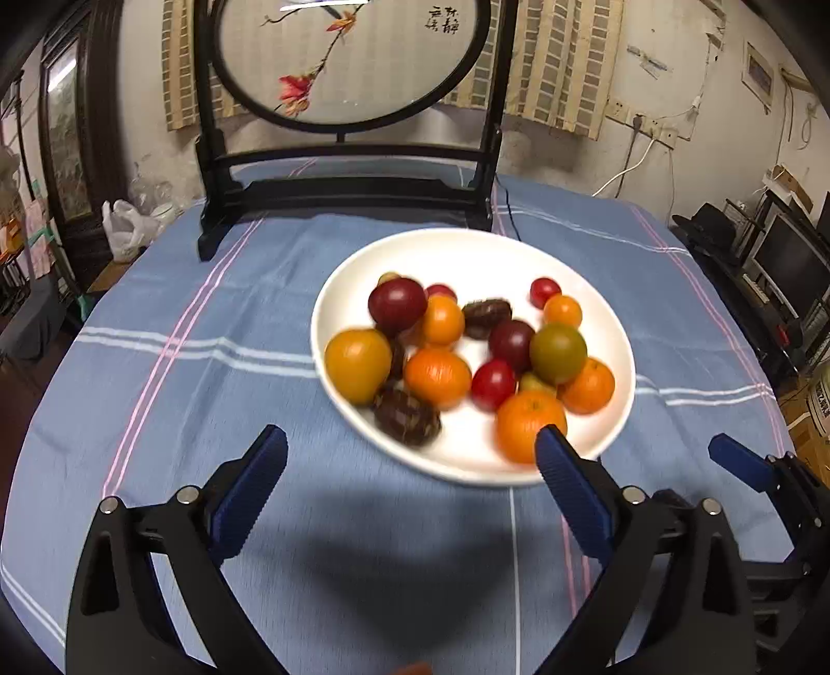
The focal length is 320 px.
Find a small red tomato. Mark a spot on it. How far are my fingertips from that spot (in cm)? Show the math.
Where the fingertips would meet: at (409, 424), depth: about 13.1 cm
Small red tomato: at (494, 380), depth: about 19.2 cm
Forward = object depth - fingertip depth = 19.2 - 13.1 = 6.1 cm
Right of the fingertips: about 5.2 cm
Down from the fingertips: about -1.0 cm
Straight-line distance = sqrt(forward^2 + right^2 + down^2) = sqrt(6.1^2 + 5.2^2 + (-1.0)^2) = 8.1 cm
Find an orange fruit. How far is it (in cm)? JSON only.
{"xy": [525, 413], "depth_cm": 16.6}
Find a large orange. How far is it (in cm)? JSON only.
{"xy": [589, 392], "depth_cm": 19.0}
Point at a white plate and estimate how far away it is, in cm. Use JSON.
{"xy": [482, 266], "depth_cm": 31.3}
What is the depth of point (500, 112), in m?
0.273
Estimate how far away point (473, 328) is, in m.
0.235
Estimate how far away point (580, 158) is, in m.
0.854
